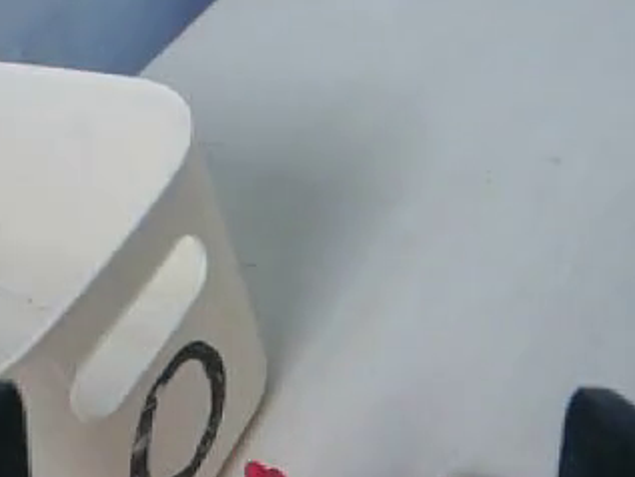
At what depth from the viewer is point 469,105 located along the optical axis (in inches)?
22.99

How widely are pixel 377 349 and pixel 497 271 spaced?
7.1 cm

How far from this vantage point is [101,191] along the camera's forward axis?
0.465 meters

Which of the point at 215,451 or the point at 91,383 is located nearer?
the point at 91,383

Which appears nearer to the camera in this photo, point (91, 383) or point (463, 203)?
point (91, 383)

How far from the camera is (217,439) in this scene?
0.414 meters

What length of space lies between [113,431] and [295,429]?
0.367 feet

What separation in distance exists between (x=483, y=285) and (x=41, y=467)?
0.763ft

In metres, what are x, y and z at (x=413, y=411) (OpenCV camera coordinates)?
(0.041, 0.074, 0.431)

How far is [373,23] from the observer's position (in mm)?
681

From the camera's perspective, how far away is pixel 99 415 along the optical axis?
342 millimetres

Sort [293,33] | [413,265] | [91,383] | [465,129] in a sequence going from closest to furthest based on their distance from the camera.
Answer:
[91,383]
[413,265]
[465,129]
[293,33]

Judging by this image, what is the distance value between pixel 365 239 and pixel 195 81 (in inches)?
8.89

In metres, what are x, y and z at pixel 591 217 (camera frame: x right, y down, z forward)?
(0.135, -0.011, 0.491)

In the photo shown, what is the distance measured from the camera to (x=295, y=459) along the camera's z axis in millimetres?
427

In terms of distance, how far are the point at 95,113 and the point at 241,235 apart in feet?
0.466

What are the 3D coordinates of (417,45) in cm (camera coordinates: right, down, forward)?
(6.6, -12.7, 64.5)

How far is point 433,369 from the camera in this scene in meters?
0.445

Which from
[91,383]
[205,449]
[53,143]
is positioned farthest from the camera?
[53,143]

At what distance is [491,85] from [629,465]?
0.511m

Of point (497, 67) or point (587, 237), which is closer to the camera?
point (587, 237)

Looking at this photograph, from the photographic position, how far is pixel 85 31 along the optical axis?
81.0cm

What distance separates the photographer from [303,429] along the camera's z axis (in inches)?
17.25
